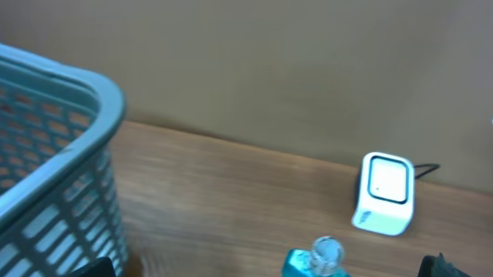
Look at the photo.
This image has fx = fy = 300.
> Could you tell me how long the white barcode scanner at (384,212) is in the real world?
14.0 cm
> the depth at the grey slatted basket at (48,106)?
31.2 cm
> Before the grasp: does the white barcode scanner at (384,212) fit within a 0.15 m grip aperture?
Yes
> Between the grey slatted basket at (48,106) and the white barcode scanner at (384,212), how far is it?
48.3 cm
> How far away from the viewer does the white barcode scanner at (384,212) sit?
49.8 cm
